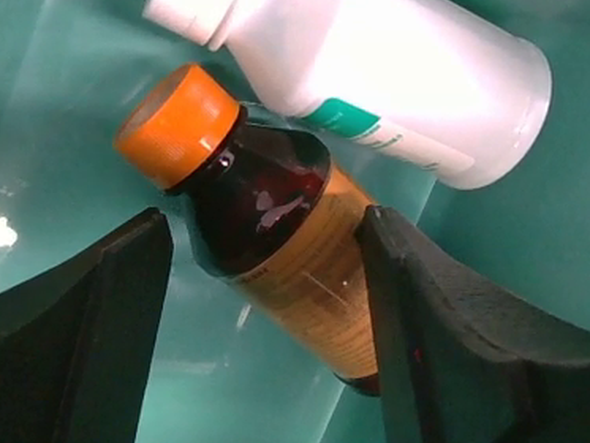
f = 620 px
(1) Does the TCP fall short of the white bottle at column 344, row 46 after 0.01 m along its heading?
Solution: Yes
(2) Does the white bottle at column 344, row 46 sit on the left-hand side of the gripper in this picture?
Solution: No
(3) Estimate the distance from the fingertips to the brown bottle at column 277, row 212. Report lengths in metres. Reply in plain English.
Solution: Straight-line range from the fingertips to the brown bottle at column 277, row 212: 0.007 m.
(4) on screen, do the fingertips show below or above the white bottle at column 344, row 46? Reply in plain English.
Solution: In the image, the fingertips are below the white bottle at column 344, row 46.
